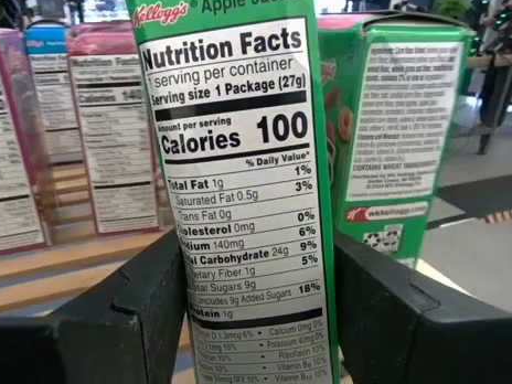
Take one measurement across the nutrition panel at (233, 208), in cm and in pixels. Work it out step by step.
Real size ≈ 3.3 cm
Opposite edges: (174, 215), (318, 199)
Size in pixels = √((318 - 174)² + (215 - 199)²) = 145 px
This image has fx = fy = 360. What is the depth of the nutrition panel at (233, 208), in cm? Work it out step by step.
Depth = focal length × real size / size in pixels = 360 × 3.3 / 145 = 8.2 cm
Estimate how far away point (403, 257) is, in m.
0.151
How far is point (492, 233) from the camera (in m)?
1.796
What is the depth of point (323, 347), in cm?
8.8
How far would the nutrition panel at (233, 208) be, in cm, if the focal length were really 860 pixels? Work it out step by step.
Depth = focal length × real size / size in pixels = 860 × 3.3 / 145 = 19.6 cm
